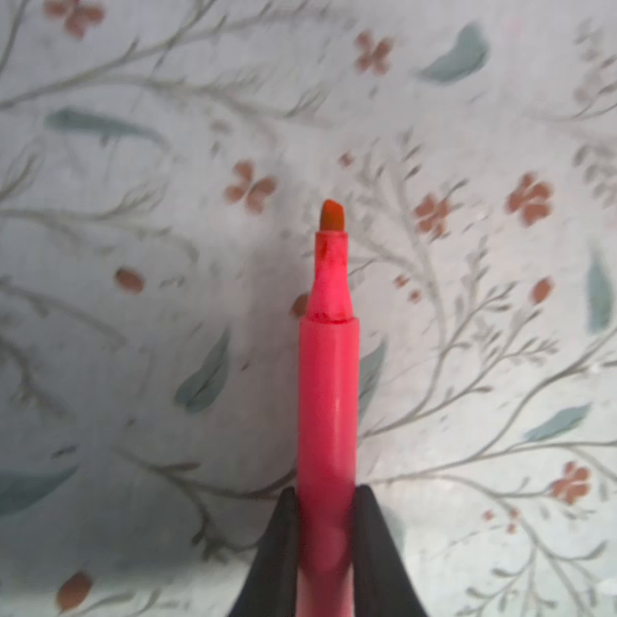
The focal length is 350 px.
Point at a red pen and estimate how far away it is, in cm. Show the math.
Pixel: (328, 525)
Edge pixels: (299, 408), (357, 409)
Size in pixels = sqrt((357 - 299)^2 + (409 - 408)^2) = 58 px
Physical size: about 1.4 cm
Distance from the camera = focal length * physical size / size in pixels = 350 * 1.4 / 58 = 8.4 cm
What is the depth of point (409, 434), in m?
0.114
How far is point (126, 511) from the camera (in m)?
0.100
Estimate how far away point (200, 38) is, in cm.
9.8
